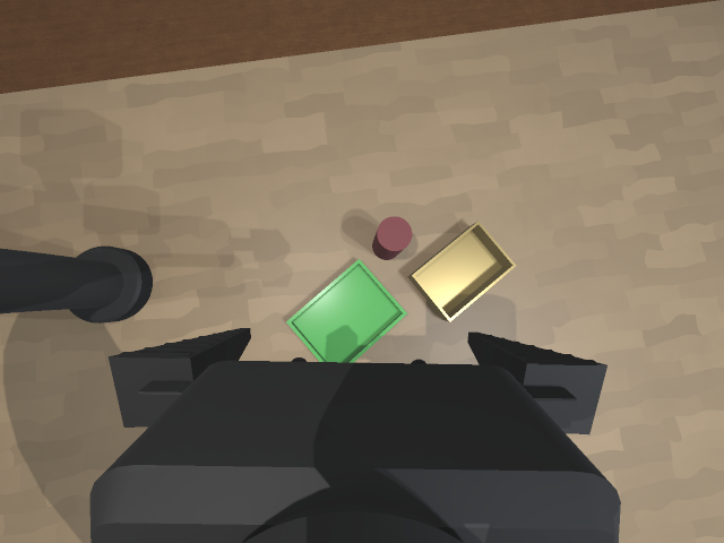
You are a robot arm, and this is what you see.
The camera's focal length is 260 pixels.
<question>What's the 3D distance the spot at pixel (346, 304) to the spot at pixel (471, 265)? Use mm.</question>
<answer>166 millimetres</answer>
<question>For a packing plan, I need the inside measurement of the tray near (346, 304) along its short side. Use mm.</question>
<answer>81 millimetres</answer>
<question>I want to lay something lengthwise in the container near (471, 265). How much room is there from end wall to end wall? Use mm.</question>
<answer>100 millimetres</answer>
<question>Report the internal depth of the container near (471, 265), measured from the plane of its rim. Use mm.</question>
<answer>22 millimetres</answer>
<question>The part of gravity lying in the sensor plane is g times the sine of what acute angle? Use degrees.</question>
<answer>5 degrees</answer>
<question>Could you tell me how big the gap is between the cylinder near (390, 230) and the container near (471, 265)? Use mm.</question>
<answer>29 millimetres</answer>
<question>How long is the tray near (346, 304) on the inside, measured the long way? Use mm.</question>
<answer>108 millimetres</answer>
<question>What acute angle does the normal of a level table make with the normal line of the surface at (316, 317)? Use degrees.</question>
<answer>0 degrees</answer>
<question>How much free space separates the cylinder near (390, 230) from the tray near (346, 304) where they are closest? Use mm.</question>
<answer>20 millimetres</answer>
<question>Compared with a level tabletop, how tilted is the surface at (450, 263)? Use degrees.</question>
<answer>0 degrees</answer>
